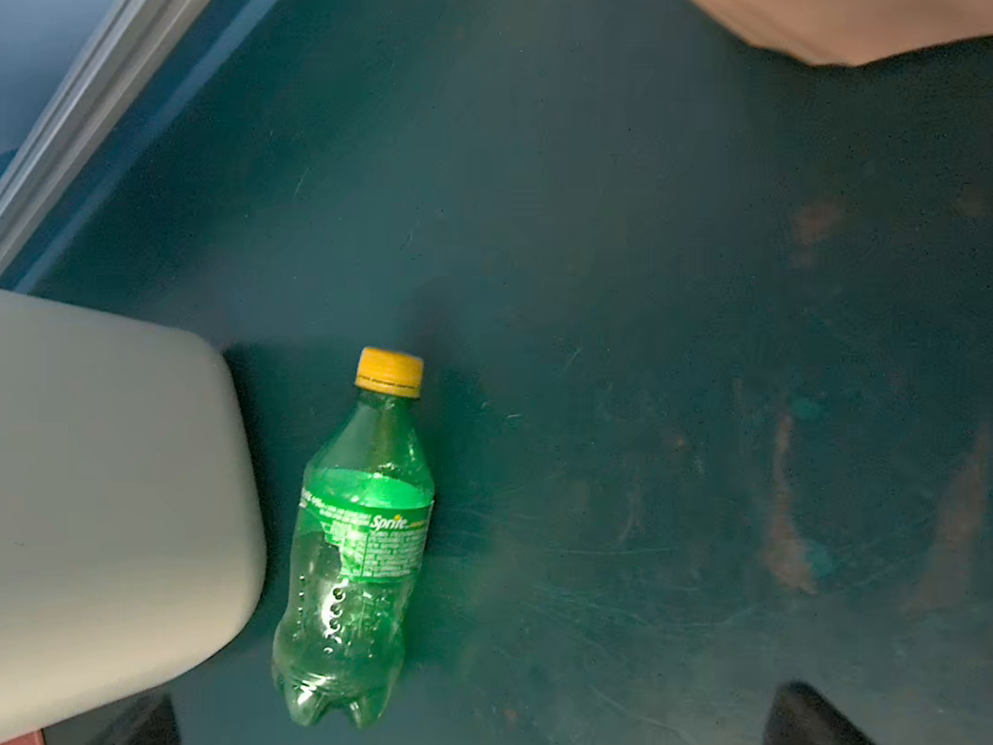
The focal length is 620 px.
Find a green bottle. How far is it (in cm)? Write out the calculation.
Location: (356, 551)
Edge pixels: (296, 528), (423, 553)
Size in the image = √((423 − 296)² + (553 − 528)²) = 129 px
Physical size ≈ 5.9 cm
Depth = focal length × physical size ÷ size in the image = 620 × 5.9 ÷ 129 = 28.4 cm
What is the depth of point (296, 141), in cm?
40.4
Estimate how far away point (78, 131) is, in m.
0.437
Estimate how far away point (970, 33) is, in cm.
18.0
